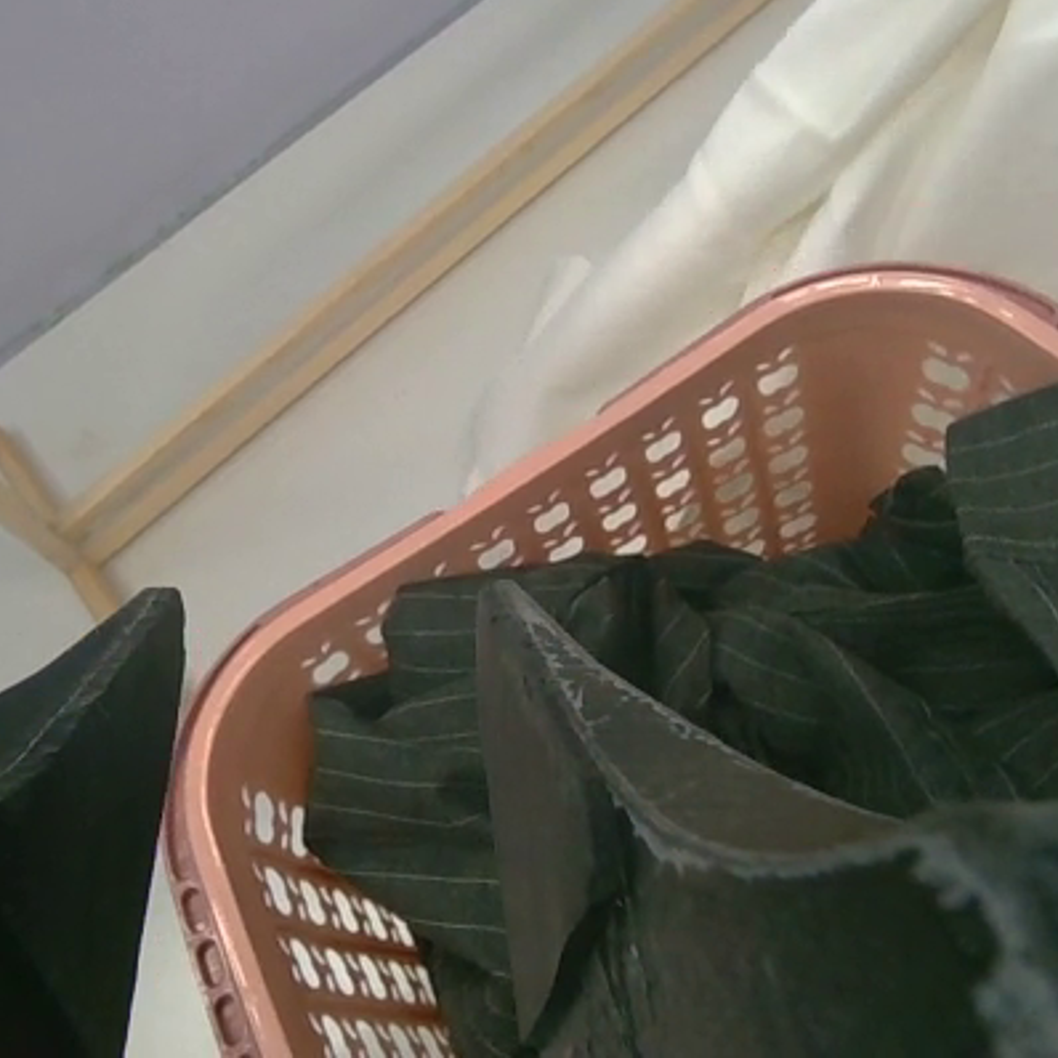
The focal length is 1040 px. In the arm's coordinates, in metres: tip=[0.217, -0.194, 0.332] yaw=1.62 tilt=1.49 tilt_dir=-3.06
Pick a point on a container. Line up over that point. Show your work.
Container: pixel (758, 445)
Where the gripper would land: (634, 979)
Offset right in the picture ≈ 0.081 m
Offset up in the picture ≈ 0.148 m
Picture right, in the arm's axes = (cos(yaw), sin(yaw)) = (cos(1.62), sin(1.62)) = (-0.049, 0.999)
Picture up, in the arm's axes = (-sin(yaw), cos(yaw)) = (-0.999, -0.049)
Move = offset right × picture right + offset up × picture up = 0.081 × (-0.049, 0.999) + 0.148 × (-0.999, -0.049) = (-0.152, 0.074) m
New position = tip + move = (0.217, -0.194) + (-0.152, 0.074) = (0.065, -0.120) m
Distance to move = √((-0.152)² + 0.074²) = 0.169 m
Lined up to begin with (within 0.02 m)? 0.169 ≥ 0.02, so no
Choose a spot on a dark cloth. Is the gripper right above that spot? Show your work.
Dark cloth: pixel (1019, 671)
Where the gripper would land: (634, 979)
Offset right in the picture ≈ 0.136 m
Offset up in the picture ≈ 0.055 m
Picture right, in the arm's axes = (cos(yaw), sin(yaw)) = (cos(1.62), sin(1.62)) = (-0.049, 0.999)
Picture up, in the arm's axes = (-sin(yaw), cos(yaw)) = (-0.999, -0.049)
Move = offset right × picture right + offset up × picture up = 0.136 × (-0.049, 0.999) + 0.055 × (-0.999, -0.049) = (-0.062, 0.133) m
New position = tip + move = (0.217, -0.194) + (-0.062, 0.133) = (0.155, -0.061) m
Distance to move = √((-0.062)² + 0.133²) = 0.147 m
Lined up (within 0.02 m)? 0.147 ≥ 0.02, so no
